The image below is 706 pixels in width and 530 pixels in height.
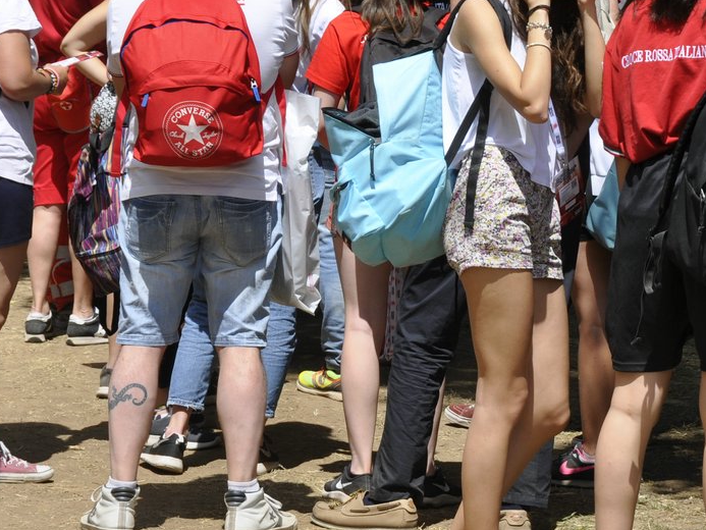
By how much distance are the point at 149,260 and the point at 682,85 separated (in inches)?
74.1

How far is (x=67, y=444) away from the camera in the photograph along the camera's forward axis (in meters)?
6.53

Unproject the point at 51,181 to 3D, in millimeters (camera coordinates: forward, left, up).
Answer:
(7835, 1440, 400)

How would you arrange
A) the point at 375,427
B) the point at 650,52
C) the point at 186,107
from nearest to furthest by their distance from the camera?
the point at 650,52
the point at 186,107
the point at 375,427

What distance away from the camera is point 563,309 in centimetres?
459

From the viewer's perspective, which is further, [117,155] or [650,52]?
[117,155]

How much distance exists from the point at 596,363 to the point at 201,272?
51.9 inches

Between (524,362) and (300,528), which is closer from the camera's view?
(524,362)

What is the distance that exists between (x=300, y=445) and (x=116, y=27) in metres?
2.12

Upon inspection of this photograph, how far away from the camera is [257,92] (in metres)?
5.01

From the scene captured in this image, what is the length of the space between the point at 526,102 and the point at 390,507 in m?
1.80

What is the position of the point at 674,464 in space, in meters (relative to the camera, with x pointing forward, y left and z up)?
(6.20, -1.23, -0.76)

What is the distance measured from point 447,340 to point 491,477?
3.49 feet

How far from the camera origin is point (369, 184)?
4.78 metres

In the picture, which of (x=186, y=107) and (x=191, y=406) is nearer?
(x=186, y=107)

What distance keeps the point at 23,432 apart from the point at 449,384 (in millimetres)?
2013

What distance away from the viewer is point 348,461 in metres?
6.37

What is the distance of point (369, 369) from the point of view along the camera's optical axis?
18.4ft

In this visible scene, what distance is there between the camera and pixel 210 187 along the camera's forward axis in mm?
5050

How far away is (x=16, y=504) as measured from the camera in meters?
5.73

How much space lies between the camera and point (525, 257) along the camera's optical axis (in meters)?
4.26

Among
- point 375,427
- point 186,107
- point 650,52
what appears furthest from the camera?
point 375,427

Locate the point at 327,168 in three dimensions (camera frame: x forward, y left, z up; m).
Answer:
(6.65, 0.10, 0.40)
